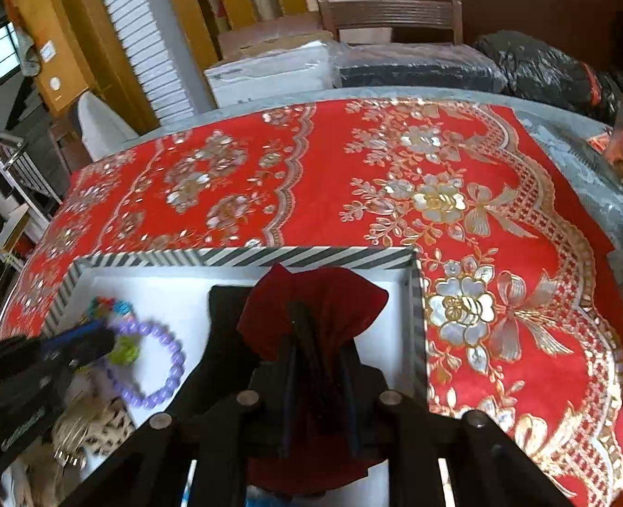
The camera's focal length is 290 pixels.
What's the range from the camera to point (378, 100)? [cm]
35.9 cm
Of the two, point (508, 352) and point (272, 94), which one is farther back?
point (272, 94)
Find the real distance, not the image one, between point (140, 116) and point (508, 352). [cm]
130.7 cm
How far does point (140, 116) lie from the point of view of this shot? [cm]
92.5 cm
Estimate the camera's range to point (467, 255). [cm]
19.0 cm
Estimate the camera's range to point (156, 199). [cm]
32.1 cm
